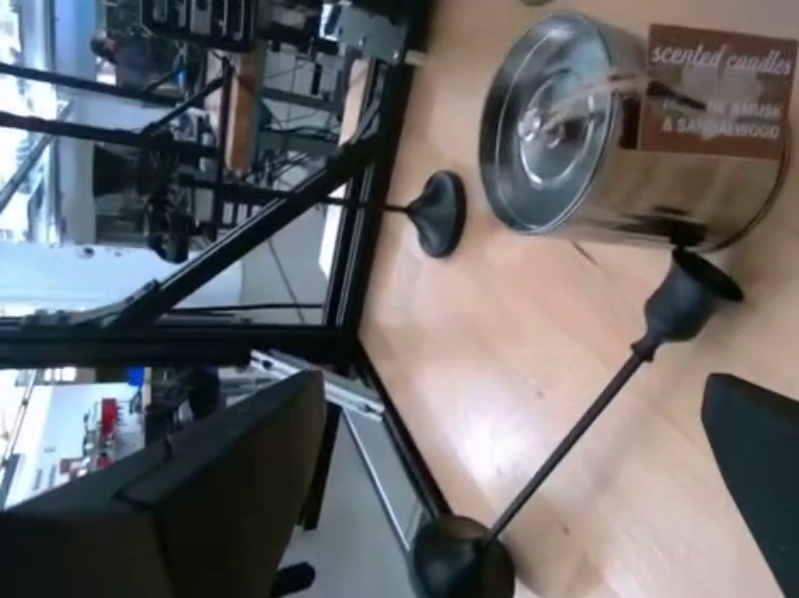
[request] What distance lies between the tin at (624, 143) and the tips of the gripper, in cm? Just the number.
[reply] 9.2
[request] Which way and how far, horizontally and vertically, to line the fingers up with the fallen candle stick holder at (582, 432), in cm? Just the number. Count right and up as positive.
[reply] [4.4, -9.6]
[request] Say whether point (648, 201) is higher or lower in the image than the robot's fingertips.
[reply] higher
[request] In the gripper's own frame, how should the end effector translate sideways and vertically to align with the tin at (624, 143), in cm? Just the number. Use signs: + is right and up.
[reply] [3.5, 4.3]
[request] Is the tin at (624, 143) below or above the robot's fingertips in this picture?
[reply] above
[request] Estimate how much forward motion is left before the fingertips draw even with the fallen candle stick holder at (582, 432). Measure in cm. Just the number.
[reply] 13.2
